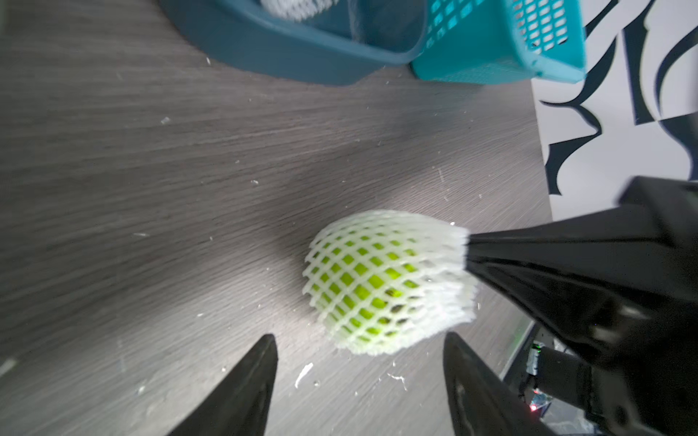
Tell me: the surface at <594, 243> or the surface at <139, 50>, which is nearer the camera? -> the surface at <594, 243>
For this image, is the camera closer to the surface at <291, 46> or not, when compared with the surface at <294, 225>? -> yes
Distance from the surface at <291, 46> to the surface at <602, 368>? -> roughly 203 millimeters
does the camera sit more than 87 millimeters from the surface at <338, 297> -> yes
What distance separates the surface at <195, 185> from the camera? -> roughly 136 millimeters
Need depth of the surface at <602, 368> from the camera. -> roughly 112 millimeters
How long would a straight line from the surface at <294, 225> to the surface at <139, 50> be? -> roughly 119 millimeters
